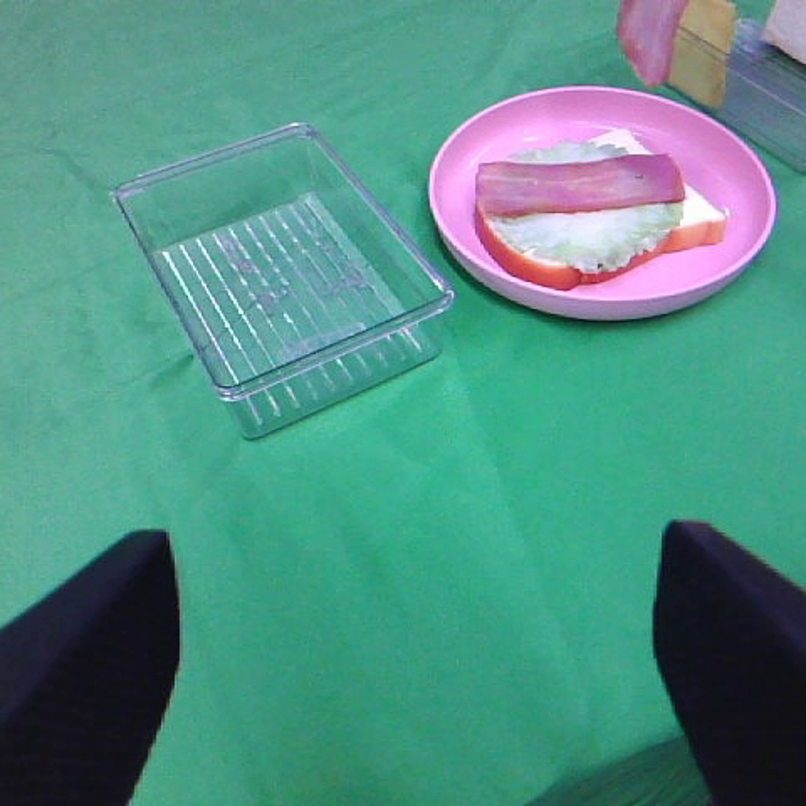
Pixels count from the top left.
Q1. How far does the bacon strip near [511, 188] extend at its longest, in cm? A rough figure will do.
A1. 13

